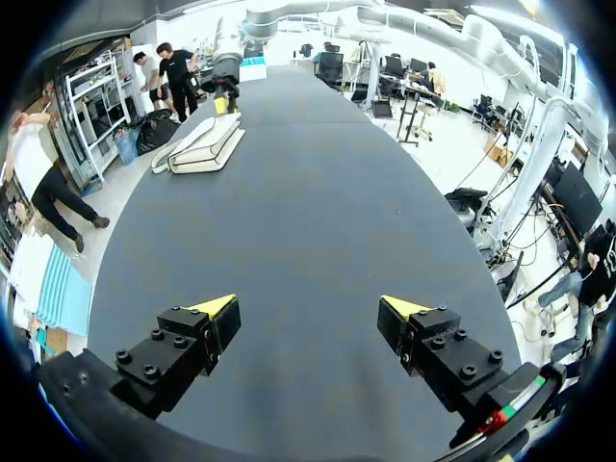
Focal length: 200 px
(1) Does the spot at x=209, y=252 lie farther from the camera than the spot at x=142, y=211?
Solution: No.
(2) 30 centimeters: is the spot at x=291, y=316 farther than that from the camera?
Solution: No.
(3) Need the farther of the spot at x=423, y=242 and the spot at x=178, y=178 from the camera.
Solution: spot at x=178, y=178
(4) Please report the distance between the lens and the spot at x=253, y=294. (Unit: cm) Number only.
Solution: 23.1
